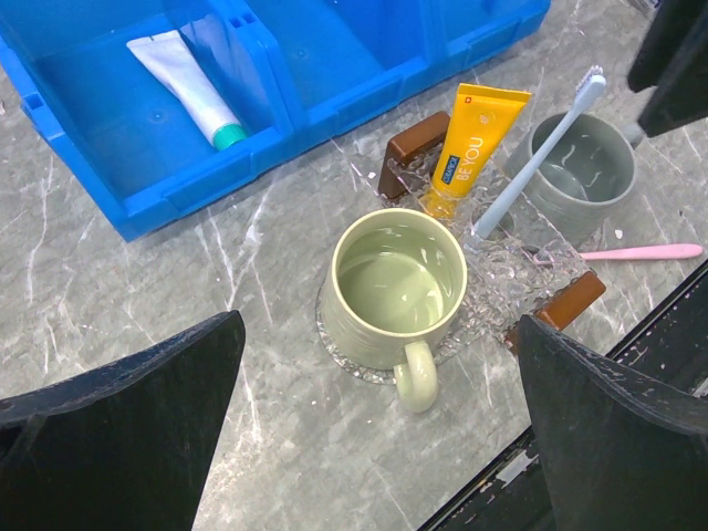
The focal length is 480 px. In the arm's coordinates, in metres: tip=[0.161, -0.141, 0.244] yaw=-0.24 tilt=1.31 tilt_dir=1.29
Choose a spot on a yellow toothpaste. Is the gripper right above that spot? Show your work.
Yellow toothpaste: pixel (488, 107)
Spot straight below the gripper: (340, 416)
Offset right in the image ≈ 0.075 m
Offset up in the image ≈ 0.172 m
Image right, in the arm's axes = (cos(yaw), sin(yaw)) = (cos(-0.24), sin(-0.24)) = (0.971, -0.238)
Image up, in the arm's axes = (-sin(yaw), cos(yaw)) = (0.238, 0.971)
Move = offset right · image right + offset up · image up = 0.075 · (0.971, -0.238) + 0.172 · (0.238, 0.971) = (0.114, 0.149) m
Goal = tip + move = (0.161, -0.141) + (0.114, 0.149) = (0.275, 0.008) m
Distance to move = √(0.114² + 0.149²) = 0.188 m
Lined up (within 0.02 m)? 0.188 ≥ 0.02, so no
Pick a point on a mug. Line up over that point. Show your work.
Mug: pixel (397, 271)
Spot straight below the gripper: (340, 416)
Offset right in the image ≈ 0.040 m
Offset up in the image ≈ 0.115 m
Image right, in the arm's axes = (cos(yaw), sin(yaw)) = (cos(-0.24), sin(-0.24)) = (0.971, -0.238)
Image up, in the arm's axes = (-sin(yaw), cos(yaw)) = (0.238, 0.971)
Move = offset right · image right + offset up · image up = 0.040 · (0.971, -0.238) + 0.115 · (0.238, 0.971) = (0.066, 0.102) m
Goal = tip + move = (0.161, -0.141) + (0.066, 0.102) = (0.227, -0.039) m
Distance to move = √(0.066² + 0.102²) = 0.121 m
Lined up already (within 0.02 m)? 0.121 ≥ 0.02, so no
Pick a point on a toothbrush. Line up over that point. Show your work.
Toothbrush: pixel (590, 89)
Spot straight below the gripper: (340, 416)
Offset right in the image ≈ 0.123 m
Offset up in the image ≈ 0.161 m
Image right, in the arm's axes = (cos(yaw), sin(yaw)) = (cos(-0.24), sin(-0.24)) = (0.971, -0.238)
Image up, in the arm's axes = (-sin(yaw), cos(yaw)) = (0.238, 0.971)
Move = offset right · image right + offset up · image up = 0.123 · (0.971, -0.238) + 0.161 · (0.238, 0.971) = (0.158, 0.127) m
Goal = tip + move = (0.161, -0.141) + (0.158, 0.127) = (0.319, -0.014) m
Distance to move = √(0.158² + 0.127²) = 0.203 m
Lined up already (within 0.02 m)? 0.203 ≥ 0.02, so no
